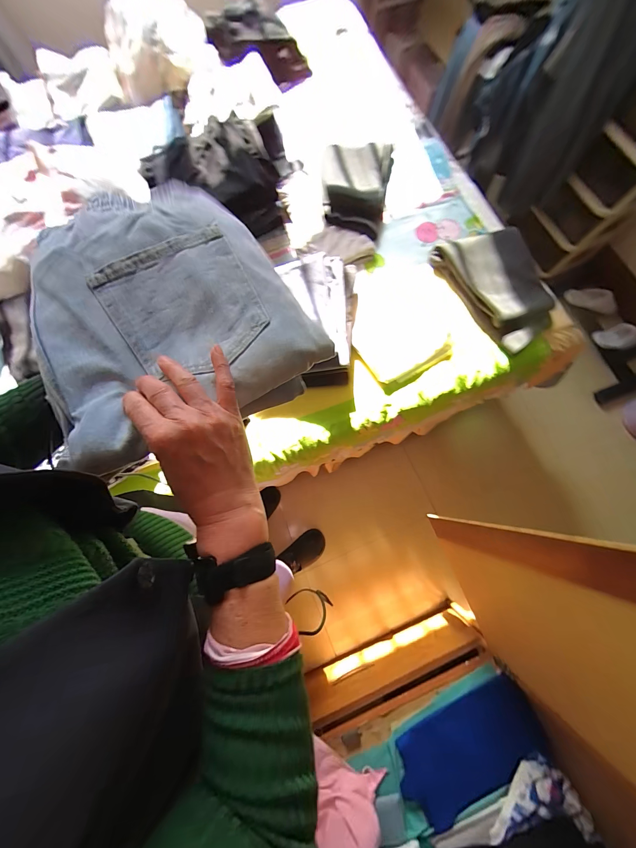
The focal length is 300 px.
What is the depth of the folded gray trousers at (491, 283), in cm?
89.8
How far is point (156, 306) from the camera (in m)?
0.29
